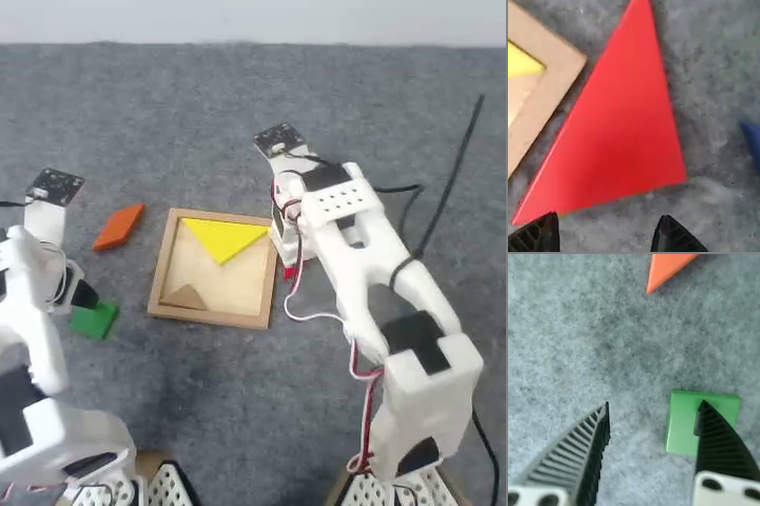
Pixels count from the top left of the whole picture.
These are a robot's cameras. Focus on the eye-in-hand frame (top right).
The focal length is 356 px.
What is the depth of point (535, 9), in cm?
12.5
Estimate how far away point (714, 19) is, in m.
0.12
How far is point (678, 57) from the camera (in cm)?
12.9
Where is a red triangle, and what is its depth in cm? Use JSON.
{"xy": [615, 130], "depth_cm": 13.0}
